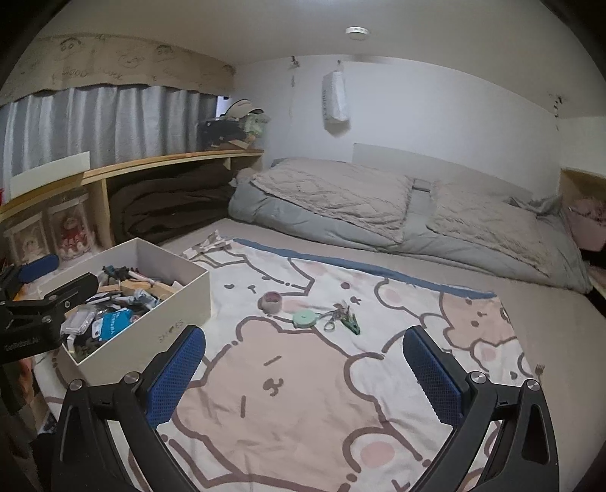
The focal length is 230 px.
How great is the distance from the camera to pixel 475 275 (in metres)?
0.716

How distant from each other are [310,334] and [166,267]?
0.347 m

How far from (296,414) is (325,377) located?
0.281 feet

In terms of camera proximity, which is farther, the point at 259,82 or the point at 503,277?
the point at 259,82

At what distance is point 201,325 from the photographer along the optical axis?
42.5cm

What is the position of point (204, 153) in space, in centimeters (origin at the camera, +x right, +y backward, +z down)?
(-43.6, -91.7, -41.3)

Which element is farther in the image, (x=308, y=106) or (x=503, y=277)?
(x=308, y=106)

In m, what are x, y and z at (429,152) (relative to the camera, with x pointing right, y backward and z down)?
(0.677, -1.060, -0.517)

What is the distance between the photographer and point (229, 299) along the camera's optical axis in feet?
1.693

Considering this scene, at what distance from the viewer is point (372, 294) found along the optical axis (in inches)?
21.79

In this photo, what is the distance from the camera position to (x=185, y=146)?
1132mm

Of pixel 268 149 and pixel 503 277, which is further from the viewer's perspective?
pixel 268 149

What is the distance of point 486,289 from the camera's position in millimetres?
615

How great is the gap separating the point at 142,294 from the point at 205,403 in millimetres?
211

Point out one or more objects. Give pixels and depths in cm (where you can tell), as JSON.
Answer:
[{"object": "round mint-green tape measure", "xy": [305, 319], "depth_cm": 46.3}, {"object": "green clip", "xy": [347, 323], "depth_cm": 46.3}, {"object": "clear plastic case", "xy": [77, 322]}, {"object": "bear-print blanket", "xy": [303, 397], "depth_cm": 29.1}]

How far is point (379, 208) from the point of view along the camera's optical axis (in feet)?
2.968

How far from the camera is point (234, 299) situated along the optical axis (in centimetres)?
51.8

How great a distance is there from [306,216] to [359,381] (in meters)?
0.711
